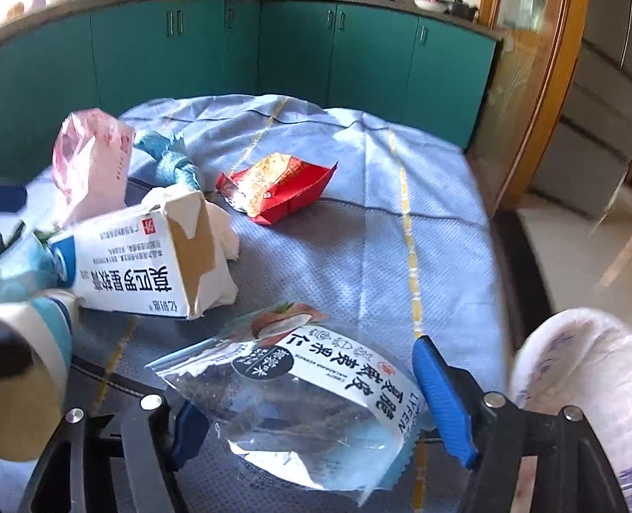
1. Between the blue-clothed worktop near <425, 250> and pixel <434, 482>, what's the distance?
around 15.1 centimetres
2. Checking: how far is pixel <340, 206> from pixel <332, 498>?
around 19.4 centimetres
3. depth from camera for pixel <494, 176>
around 109.6 centimetres
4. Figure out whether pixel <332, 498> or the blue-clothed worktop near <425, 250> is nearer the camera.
pixel <332, 498>
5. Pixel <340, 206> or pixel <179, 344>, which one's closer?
pixel <179, 344>
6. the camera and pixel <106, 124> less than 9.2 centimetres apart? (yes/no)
no
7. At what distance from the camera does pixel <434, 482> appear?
around 9.7 centimetres
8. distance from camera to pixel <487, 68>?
around 114.1 centimetres
